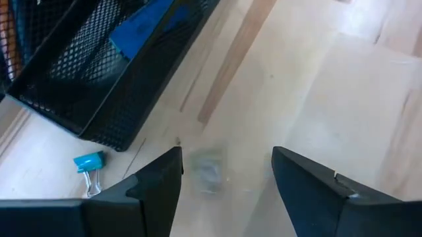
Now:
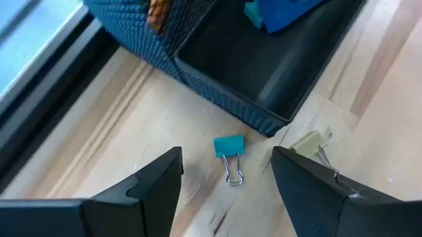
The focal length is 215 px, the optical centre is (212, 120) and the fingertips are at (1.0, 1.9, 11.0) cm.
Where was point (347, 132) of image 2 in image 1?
[193, 139]
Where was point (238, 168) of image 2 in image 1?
[98, 181]
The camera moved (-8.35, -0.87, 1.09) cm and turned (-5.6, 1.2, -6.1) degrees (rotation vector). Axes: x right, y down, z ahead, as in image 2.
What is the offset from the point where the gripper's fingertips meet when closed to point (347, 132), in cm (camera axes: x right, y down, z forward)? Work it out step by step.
Match in image 1: (193, 139)
Lens distortion: small
With the camera's turn undone = (193, 139) rotated by (5.6, -1.2, 6.1) degrees = (188, 116)
Disparity in x = 188 - 347 = -159 px
Pixels from centre = 188 - 212 = -24 px
Depth = (focal length · move right - pixels from centre · move ahead) / disparity = (215 · (-8.35) - (-24) · 1.09) / (-159) = (-1795.25 - (-26.16)) / (-159) = -1769.09 / (-159) = 11.1 cm
Right of the camera = (x - centre x) · depth / focal length = (347 - 212) · 11.1 / 215 = 7.0 cm
Down from the camera = (y - centre y) · depth / focal length = (132 - 120) · 11.1 / 215 = 0.6 cm
From the fingertips = (right, down, depth) - fingertips = (7.0, 0.6, 11.1) - (1.0, 1.9, 11.0) = (6.0, -1.3, 0.1) cm
Would the fingertips close on that exact spot? no
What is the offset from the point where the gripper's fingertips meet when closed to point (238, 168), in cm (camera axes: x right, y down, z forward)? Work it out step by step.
Match in image 1: (98, 181)
Lens distortion: small
With the camera's turn undone = (98, 181) rotated by (5.6, -1.2, 6.1) degrees = (90, 147)
Disparity in x = 90 - 238 = -148 px
Pixels from centre = 90 - 212 = -122 px
Depth = (focal length · move right - pixels from centre · move ahead) / disparity = (215 · (-8.35) - (-122) · 1.09) / (-148) = (-1795.25 - (-132.98)) / (-148) = -1662.27 / (-148) = 11.2 cm
Right of the camera = (x - centre x) · depth / focal length = (238 - 212) · 11.2 / 215 = 1.4 cm
Down from the camera = (y - centre y) · depth / focal length = (168 - 120) · 11.2 / 215 = 2.5 cm
From the fingertips = (right, down, depth) - fingertips = (1.4, 2.5, 11.2) - (1.0, 1.9, 11.0) = (0.4, 0.6, 0.2) cm
Would the fingertips close on that exact spot? yes
